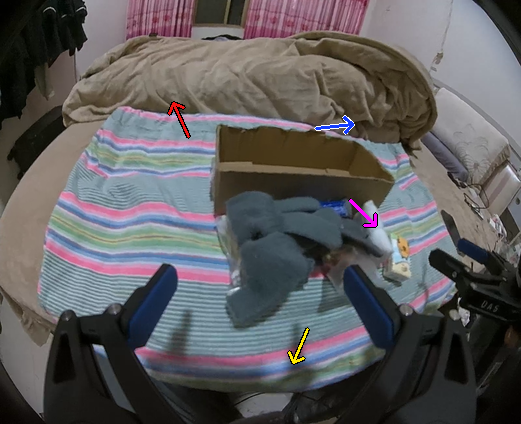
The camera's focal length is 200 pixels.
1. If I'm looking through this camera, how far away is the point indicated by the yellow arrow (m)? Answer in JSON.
{"value_m": 0.165}
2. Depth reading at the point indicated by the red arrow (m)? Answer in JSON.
{"value_m": 0.414}
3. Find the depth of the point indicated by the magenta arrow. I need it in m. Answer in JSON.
{"value_m": 0.234}
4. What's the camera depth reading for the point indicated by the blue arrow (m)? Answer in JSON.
{"value_m": 0.492}
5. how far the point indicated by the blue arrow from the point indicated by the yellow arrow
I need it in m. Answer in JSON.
{"value_m": 0.574}
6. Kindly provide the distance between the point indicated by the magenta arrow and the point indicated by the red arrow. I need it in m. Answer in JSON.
{"value_m": 0.498}
